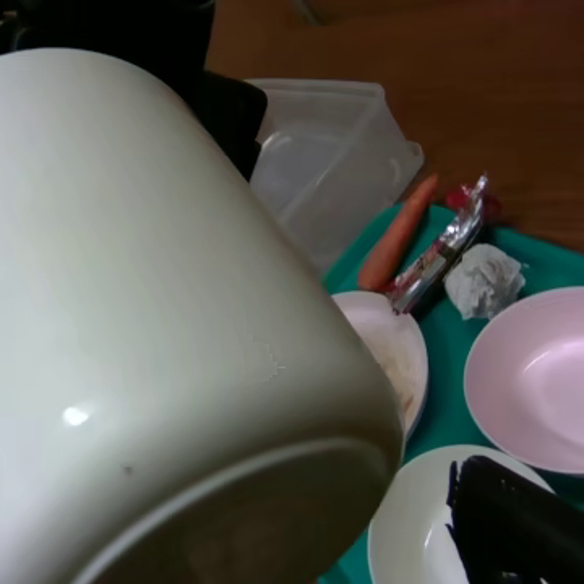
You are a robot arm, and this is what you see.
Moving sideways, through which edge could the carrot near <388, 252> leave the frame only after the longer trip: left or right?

left

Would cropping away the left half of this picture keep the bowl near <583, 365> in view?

yes

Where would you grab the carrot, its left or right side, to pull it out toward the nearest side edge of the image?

right

